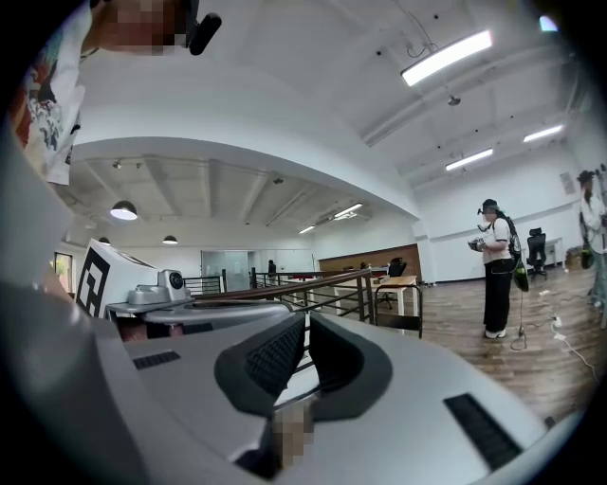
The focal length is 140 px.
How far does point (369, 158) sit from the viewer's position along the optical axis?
2285mm

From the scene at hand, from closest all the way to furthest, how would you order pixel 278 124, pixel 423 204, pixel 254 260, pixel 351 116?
pixel 278 124
pixel 351 116
pixel 423 204
pixel 254 260

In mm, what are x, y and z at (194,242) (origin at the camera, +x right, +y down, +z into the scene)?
(-4762, -79, 5251)

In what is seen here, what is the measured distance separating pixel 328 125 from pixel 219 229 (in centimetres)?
597.7

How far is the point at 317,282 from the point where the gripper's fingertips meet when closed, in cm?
117.7

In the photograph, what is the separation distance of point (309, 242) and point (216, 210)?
449.0 cm

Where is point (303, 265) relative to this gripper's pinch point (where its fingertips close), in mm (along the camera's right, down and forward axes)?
(-96, 915, 6462)

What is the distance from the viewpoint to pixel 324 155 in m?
1.55

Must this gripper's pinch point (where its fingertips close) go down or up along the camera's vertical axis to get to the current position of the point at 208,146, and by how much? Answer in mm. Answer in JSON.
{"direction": "up", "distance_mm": 846}

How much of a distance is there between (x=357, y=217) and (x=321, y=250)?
2600mm

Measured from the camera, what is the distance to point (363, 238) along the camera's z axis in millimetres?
5578

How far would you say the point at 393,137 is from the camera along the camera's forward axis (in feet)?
7.40

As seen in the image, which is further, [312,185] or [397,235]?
[397,235]

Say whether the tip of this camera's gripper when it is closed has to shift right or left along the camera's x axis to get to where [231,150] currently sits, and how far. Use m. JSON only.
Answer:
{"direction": "left", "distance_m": 0.611}

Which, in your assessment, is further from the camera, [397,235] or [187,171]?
[397,235]

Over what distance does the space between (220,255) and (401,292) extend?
695.4 centimetres

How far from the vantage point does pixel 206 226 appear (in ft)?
18.22

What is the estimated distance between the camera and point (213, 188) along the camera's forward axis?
363.0 centimetres

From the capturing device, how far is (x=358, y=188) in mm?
1867

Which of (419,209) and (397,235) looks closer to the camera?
(419,209)

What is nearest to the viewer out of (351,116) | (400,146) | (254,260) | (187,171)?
(351,116)

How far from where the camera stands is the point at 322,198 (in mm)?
4826

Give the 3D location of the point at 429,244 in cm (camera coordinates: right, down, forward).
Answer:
(368.2, 0.1, 353.4)

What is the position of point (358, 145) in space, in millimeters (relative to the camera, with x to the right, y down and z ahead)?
(907, -1747, 2143)

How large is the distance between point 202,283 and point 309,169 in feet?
21.32

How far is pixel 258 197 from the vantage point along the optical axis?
449.0 cm

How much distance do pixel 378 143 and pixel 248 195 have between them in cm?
389.6
